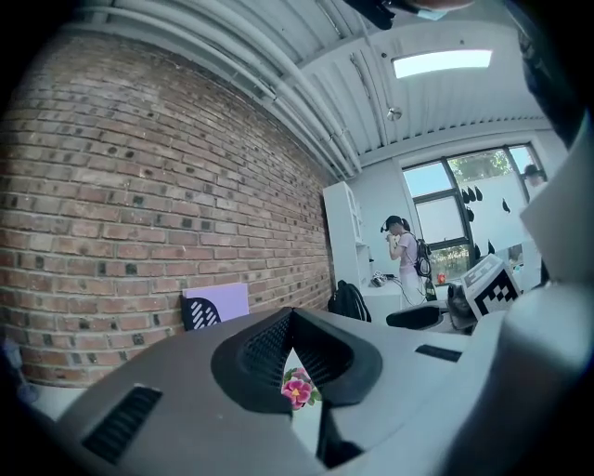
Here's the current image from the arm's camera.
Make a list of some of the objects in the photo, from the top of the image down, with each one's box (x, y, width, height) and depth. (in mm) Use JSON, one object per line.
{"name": "white cabinet", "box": [323, 182, 78, 142], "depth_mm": 1288}
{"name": "black backpack", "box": [410, 233, 22, 46], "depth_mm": 1148}
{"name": "black backpack", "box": [328, 280, 43, 43], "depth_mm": 953}
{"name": "purple board", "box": [183, 284, 67, 38], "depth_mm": 479}

